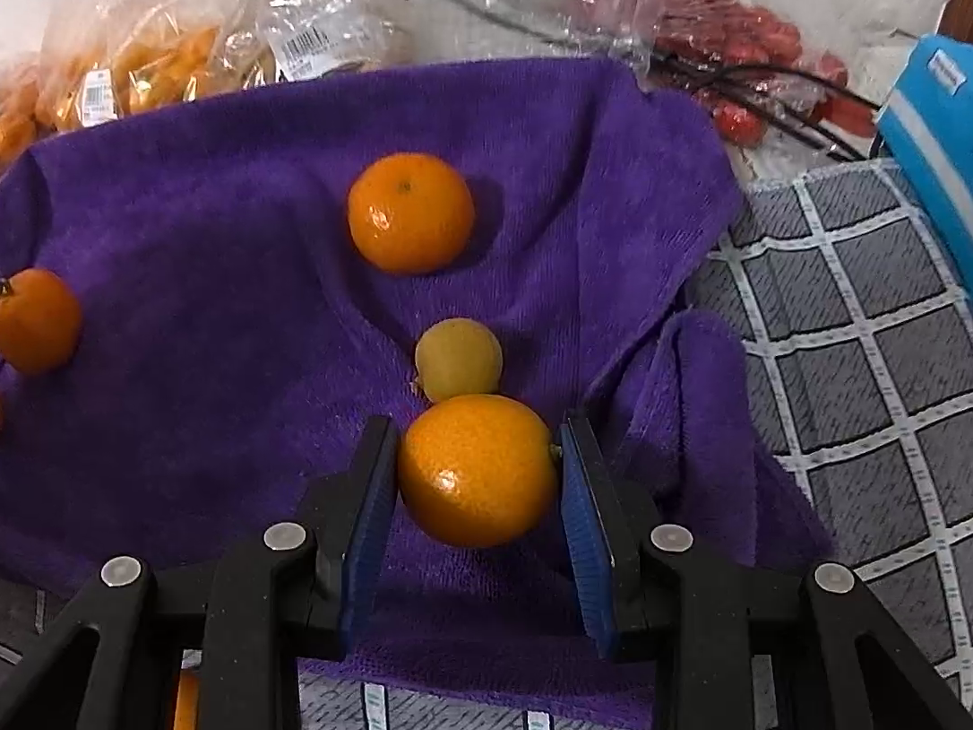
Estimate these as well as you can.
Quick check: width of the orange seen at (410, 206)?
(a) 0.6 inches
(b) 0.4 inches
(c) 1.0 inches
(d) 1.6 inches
d
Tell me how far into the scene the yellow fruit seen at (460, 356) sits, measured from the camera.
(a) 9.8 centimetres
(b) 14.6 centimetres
b
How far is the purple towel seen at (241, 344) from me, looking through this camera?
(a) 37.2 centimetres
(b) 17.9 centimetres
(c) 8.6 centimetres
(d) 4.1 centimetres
b
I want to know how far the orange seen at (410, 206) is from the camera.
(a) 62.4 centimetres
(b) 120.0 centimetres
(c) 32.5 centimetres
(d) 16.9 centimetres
d
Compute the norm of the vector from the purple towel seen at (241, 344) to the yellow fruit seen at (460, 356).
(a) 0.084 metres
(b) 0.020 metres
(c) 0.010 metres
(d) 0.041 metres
a
